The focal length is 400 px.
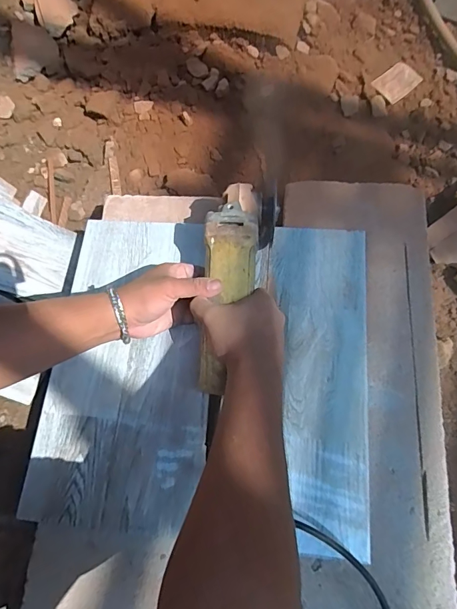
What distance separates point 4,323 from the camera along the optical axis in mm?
397

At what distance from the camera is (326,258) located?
0.542 m

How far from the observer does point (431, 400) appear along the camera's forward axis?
481mm

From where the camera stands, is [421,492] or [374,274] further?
[374,274]

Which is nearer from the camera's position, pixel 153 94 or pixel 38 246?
pixel 38 246

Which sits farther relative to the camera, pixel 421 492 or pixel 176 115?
pixel 176 115

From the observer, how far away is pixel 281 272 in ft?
1.781

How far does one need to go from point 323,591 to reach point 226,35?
881mm

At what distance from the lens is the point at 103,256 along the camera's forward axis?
0.575m

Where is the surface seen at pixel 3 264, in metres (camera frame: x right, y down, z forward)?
(-0.331, -0.059, 0.590)

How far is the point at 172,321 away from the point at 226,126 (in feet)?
1.320

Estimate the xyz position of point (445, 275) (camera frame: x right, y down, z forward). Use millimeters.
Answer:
(333, -44, 616)

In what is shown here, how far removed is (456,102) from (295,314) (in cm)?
54.7

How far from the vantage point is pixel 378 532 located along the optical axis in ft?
1.455

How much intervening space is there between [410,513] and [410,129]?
62.8 centimetres

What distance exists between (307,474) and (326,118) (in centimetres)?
59.3

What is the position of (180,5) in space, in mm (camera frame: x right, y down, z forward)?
(-93, -577, 776)

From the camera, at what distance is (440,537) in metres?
0.437

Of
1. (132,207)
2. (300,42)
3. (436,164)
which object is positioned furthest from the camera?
(300,42)

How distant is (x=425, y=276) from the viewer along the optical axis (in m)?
0.534

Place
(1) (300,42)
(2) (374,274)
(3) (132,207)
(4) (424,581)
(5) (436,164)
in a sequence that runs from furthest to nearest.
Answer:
(1) (300,42) → (5) (436,164) → (3) (132,207) → (2) (374,274) → (4) (424,581)

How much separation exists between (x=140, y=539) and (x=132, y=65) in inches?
31.30

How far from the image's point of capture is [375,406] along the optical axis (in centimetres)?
48.5
